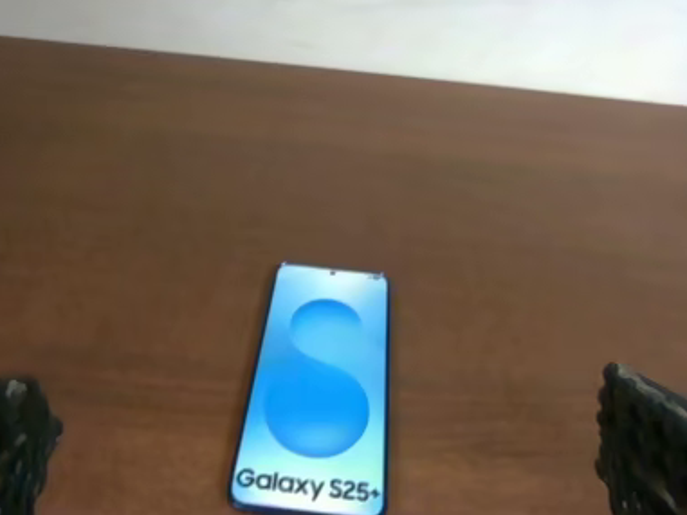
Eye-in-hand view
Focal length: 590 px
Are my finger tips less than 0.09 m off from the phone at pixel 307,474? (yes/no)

No.

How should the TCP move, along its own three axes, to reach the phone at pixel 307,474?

Left 0.011 m, down 0.170 m, forward 0.123 m.

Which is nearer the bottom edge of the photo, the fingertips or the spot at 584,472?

The spot at 584,472.

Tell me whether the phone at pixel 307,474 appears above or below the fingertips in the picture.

Below.

